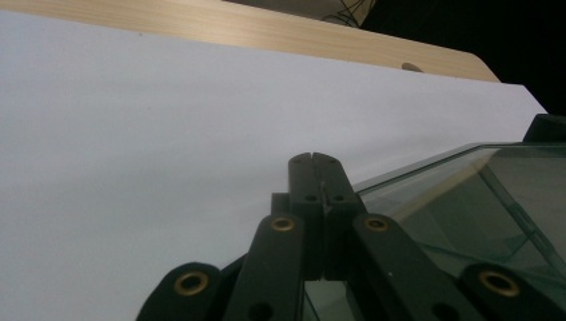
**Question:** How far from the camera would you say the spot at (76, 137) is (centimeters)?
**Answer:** About 15.9 cm from the camera.

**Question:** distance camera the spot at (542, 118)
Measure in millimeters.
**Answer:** Maybe 200 mm.

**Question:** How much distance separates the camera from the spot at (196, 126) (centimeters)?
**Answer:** I'd estimate 19.3 cm.

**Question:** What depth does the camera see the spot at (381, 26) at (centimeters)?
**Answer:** 127.5 cm.

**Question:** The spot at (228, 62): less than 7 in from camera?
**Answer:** No.

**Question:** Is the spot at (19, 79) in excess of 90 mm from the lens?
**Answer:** Yes.

